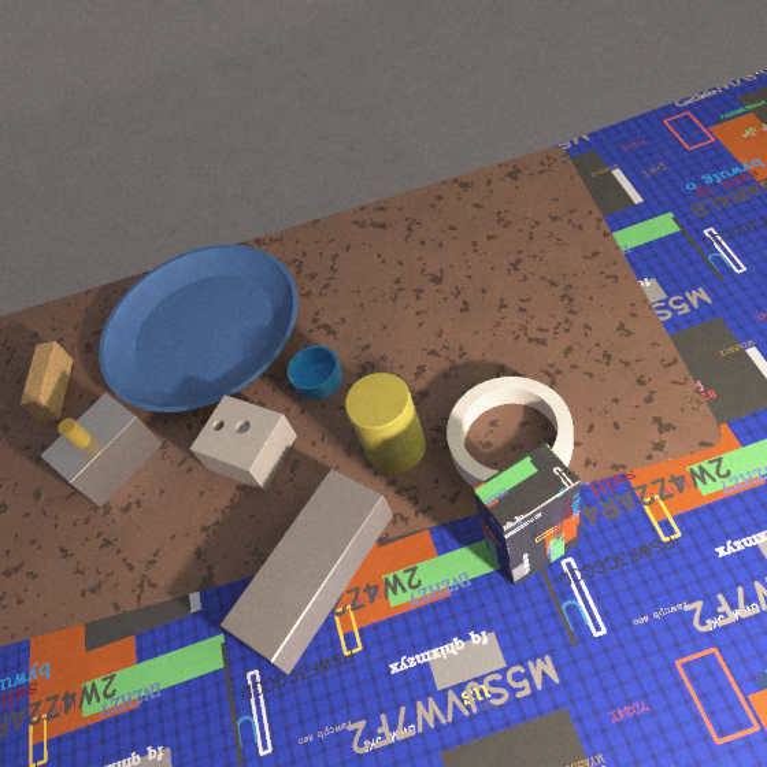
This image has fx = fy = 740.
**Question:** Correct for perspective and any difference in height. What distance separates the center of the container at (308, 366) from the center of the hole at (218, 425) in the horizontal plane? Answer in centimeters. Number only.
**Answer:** 9.7

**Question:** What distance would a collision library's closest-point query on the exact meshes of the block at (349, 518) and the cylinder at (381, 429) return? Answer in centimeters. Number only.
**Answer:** 2.8

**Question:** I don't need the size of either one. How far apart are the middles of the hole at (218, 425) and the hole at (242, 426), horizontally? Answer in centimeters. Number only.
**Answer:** 2.3

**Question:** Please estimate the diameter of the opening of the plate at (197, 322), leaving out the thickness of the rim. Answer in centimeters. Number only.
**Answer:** 19.7

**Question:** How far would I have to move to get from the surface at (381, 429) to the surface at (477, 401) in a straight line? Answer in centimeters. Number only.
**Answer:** 9.9

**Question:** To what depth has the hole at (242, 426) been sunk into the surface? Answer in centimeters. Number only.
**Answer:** 0.6

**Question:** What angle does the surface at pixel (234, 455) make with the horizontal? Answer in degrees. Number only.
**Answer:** 1

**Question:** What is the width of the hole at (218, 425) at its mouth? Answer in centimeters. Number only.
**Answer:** 1.1

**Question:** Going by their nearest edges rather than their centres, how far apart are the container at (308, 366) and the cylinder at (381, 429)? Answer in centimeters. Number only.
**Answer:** 5.7

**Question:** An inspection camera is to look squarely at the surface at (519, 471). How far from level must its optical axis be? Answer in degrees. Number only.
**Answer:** 90

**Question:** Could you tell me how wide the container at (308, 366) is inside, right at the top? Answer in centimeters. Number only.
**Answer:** 4.2

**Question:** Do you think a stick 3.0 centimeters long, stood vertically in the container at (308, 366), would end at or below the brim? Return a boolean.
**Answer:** False

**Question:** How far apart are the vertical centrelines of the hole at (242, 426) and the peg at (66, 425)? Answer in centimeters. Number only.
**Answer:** 14.0

